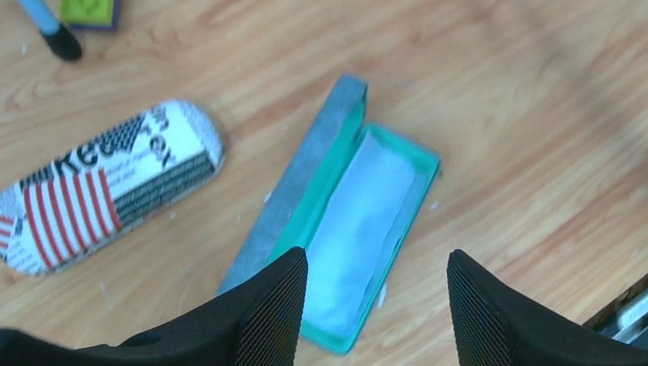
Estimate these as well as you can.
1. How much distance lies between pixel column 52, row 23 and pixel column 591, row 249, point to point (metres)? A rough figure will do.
In the real scene, pixel column 52, row 23 and pixel column 591, row 249 are separated by 0.43 metres, point to point.
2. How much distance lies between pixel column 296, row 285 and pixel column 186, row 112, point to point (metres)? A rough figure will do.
In the real scene, pixel column 296, row 285 and pixel column 186, row 112 are separated by 0.23 metres, point to point.
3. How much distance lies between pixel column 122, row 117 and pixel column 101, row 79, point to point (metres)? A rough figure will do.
In the real scene, pixel column 122, row 117 and pixel column 101, row 79 are separated by 0.04 metres, point to point.
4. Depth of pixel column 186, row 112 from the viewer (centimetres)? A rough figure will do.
Looking through the camera, pixel column 186, row 112 is about 33 centimetres away.
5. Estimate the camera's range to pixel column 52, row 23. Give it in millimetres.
The distance from the camera to pixel column 52, row 23 is 346 millimetres.
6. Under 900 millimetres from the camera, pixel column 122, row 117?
Yes.
